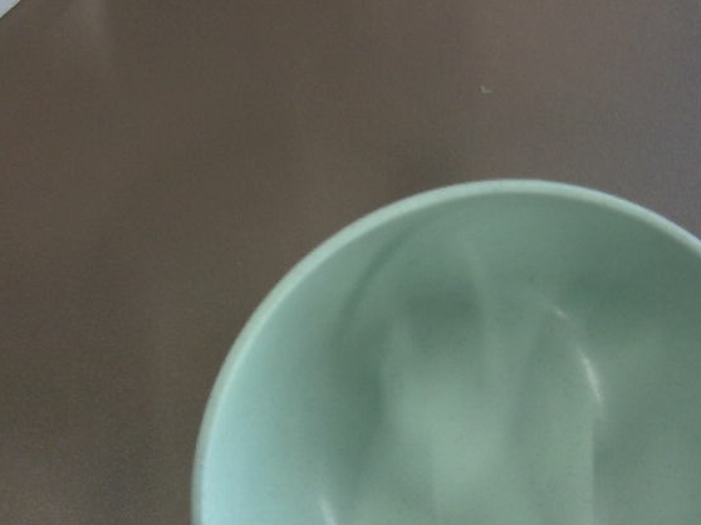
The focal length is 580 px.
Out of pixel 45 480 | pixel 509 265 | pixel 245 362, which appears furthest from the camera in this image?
pixel 45 480

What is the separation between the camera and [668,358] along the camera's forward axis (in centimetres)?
14.6

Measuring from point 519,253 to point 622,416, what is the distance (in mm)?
58

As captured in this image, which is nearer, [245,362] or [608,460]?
[245,362]

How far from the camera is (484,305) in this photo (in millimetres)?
172

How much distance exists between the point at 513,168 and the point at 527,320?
0.047m

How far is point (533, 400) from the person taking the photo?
0.176 m

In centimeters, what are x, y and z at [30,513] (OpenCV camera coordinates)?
(-9.7, 7.6, 17.5)

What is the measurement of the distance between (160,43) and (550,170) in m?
0.127

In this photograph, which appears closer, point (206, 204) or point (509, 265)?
point (509, 265)

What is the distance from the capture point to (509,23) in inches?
7.17

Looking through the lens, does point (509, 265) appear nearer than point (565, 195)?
No

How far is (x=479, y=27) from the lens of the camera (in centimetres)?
18.2

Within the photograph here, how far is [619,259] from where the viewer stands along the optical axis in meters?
0.137

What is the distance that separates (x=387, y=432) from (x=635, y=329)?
0.075 metres

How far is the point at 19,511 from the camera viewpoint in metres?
0.175

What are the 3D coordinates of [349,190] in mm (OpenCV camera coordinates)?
(0, -22, 180)

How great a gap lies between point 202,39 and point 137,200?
0.053m

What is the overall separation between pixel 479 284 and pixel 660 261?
0.048 m

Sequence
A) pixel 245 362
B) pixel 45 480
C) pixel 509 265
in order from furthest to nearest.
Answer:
pixel 45 480, pixel 509 265, pixel 245 362

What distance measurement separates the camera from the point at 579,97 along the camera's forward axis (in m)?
0.182

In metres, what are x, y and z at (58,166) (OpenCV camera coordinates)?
(-0.089, -0.029, 0.178)

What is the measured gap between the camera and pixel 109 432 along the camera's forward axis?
0.579ft
